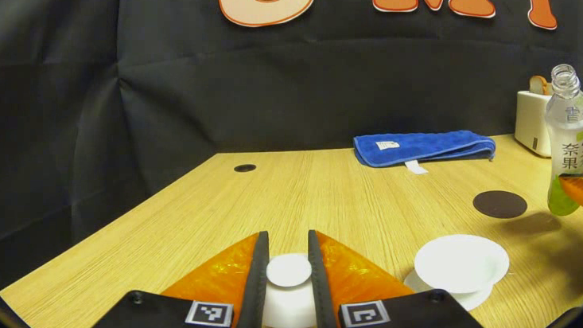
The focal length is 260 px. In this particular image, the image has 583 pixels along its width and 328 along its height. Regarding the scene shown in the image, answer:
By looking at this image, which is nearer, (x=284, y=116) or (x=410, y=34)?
(x=410, y=34)

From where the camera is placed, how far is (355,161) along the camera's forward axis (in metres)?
0.615

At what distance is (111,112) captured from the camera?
57.4 cm

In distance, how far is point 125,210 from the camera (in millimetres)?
635

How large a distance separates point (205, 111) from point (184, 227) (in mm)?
432

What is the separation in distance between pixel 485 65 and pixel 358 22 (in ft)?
1.217

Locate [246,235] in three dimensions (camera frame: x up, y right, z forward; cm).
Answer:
(-11.7, -6.2, 34.8)

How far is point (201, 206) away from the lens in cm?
44.0

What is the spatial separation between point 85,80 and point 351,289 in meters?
0.717

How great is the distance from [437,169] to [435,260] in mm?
378

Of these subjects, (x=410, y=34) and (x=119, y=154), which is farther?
(x=119, y=154)

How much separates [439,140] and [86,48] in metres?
0.955

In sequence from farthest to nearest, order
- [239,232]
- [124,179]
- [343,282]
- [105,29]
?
1. [124,179]
2. [105,29]
3. [239,232]
4. [343,282]

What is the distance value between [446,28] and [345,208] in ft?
1.830

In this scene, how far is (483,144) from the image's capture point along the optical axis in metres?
0.472

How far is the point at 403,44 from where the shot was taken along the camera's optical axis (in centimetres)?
52.6

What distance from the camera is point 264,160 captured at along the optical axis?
0.680 m

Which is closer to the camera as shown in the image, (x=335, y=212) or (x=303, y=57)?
(x=335, y=212)

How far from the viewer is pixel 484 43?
44.6 centimetres

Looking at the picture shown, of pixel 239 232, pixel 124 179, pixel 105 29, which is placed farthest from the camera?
pixel 124 179

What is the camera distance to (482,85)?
20.10 inches

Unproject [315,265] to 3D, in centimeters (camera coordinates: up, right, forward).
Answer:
(-5.6, 1.2, 11.5)

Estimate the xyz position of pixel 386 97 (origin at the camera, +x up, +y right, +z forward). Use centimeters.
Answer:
(18.8, 24.7, 60.4)
